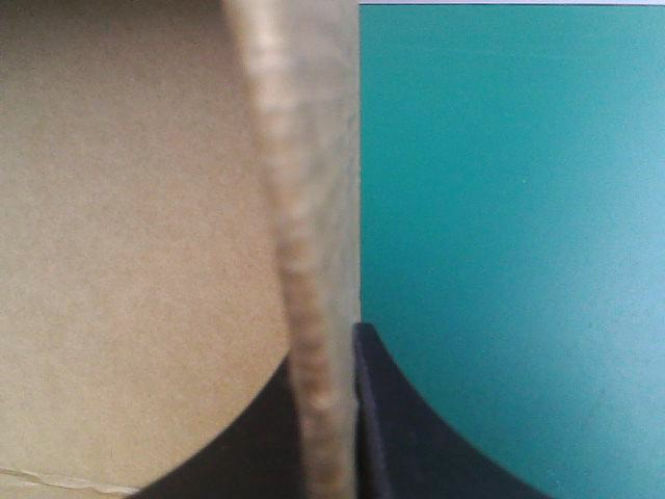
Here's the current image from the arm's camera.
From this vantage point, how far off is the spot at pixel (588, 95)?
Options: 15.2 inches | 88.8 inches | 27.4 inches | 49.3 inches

15.2 inches

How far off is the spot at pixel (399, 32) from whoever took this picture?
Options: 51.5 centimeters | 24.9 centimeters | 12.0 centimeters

51.5 centimeters

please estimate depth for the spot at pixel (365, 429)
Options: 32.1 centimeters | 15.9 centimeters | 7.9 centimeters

7.9 centimeters

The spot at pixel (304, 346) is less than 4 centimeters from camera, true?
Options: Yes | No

No

